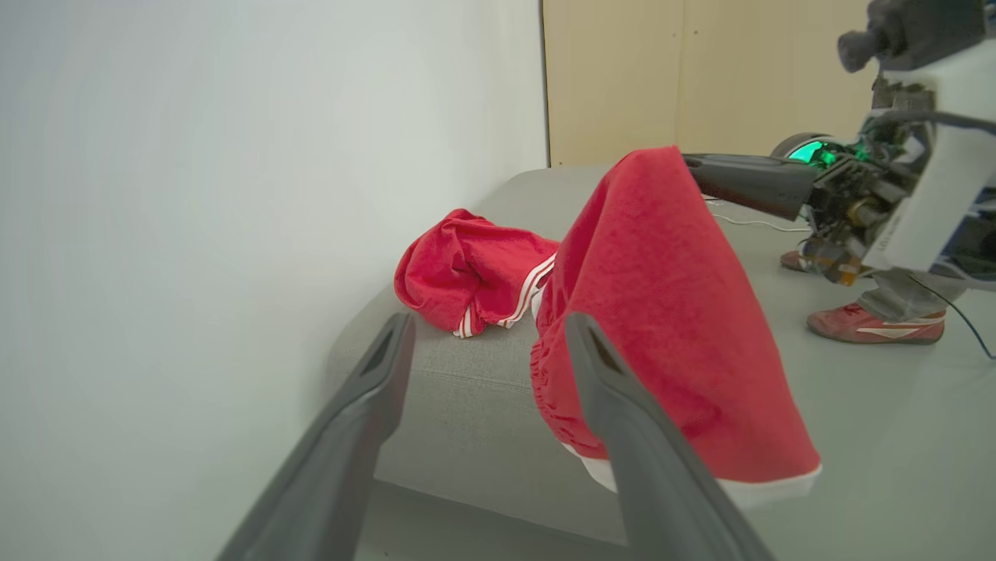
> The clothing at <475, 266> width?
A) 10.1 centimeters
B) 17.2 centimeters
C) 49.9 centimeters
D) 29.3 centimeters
B
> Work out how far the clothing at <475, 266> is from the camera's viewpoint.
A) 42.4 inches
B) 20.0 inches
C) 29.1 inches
B
